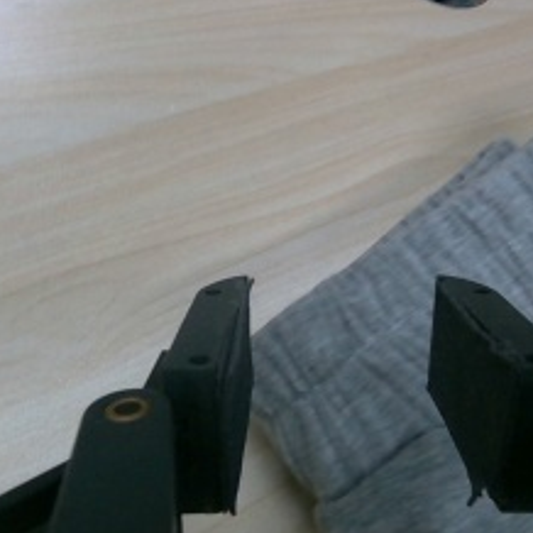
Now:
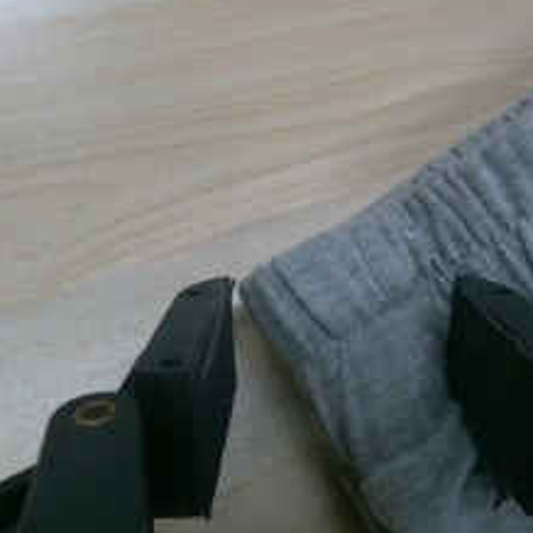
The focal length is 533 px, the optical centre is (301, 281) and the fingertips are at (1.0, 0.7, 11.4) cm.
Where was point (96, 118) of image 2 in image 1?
[119, 223]
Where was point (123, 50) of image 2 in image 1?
[135, 163]
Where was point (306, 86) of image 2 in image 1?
[283, 178]
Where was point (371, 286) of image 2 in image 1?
[354, 325]
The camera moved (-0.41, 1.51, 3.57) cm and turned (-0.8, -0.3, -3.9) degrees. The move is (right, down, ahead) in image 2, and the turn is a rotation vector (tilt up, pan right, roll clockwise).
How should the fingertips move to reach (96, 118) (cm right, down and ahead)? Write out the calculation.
In image 1: (119, 223)
Lens distortion: small
Without the rotation = (119, 223) rotated by (0.8, 0.3, 3.9) degrees = (126, 203)
Parallax in y = 203 - 118 = 85 px
Pixels from centre = 203 - 281 = -78 px
Depth = (focal length × move down - pixels from centre × move ahead) / parallax = (533 × 1.51 - (-78) × 3.57) / 85 = (804.83 - (-278.46)) / 85 = 1083.29 / 85 = 12.7 cm
Right of the camera = (x - centre x) × depth / focal length = (96 - 301) × 12.7 / 533 = -4.9 cm
Down from the camera = (y - centre y) × depth / focal length = (118 - 281) × 12.7 / 533 = -3.9 cm
From the fingertips = (right, down, depth) - fingertips = (-4.9, -3.9, 12.7) - (1.0, 0.7, 11.4) = (-5.9, -4.6, 1.3) cm
Between the fingers? no
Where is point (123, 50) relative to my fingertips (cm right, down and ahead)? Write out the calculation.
In image 1: (135, 163)
Lens distortion: small
Without the rotation = (135, 163) rotated by (0.8, 0.3, 3.9) degrees = (146, 144)
Parallax in y = 144 - 50 = 94 px
Pixels from centre = 144 - 281 = -137 px
Depth = (focal length × move down - pixels from centre × move ahead) / parallax = (533 × 1.51 - (-137) × 3.57) / 94 = (804.83 - (-489.09)) / 94 = 1293.92 / 94 = 13.8 cm
Right of the camera = (x - centre x) × depth / focal length = (123 - 301) × 13.8 / 533 = -4.6 cm
Down from the camera = (y - centre y) × depth / focal length = (50 - 281) × 13.8 / 533 = -6.0 cm
From the fingertips = (right, down, depth) - fingertips = (-4.6, -6.0, 13.8) - (1.0, 0.7, 11.4) = (-5.6, -6.7, 2.4) cm
Between the fingers? no
